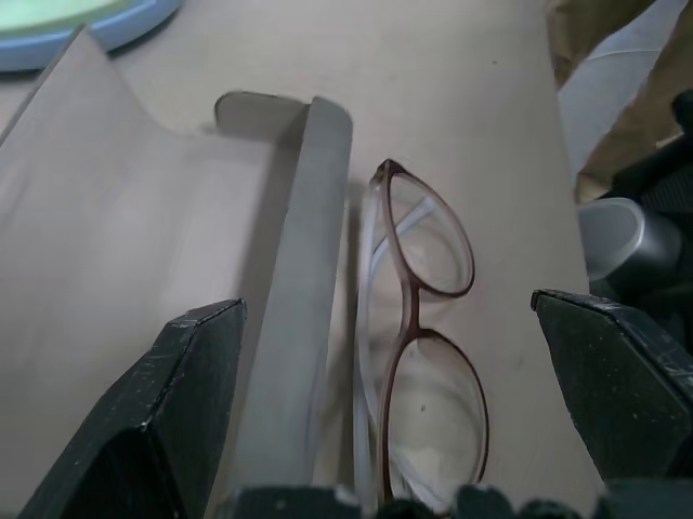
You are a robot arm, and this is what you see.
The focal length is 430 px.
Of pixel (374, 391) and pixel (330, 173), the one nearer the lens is pixel (374, 391).
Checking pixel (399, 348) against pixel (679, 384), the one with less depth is pixel (679, 384).
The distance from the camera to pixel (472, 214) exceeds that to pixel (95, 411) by 10.9 cm.
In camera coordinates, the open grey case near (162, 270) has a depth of 15.2 cm.
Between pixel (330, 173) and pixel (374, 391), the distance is 7.4 cm.
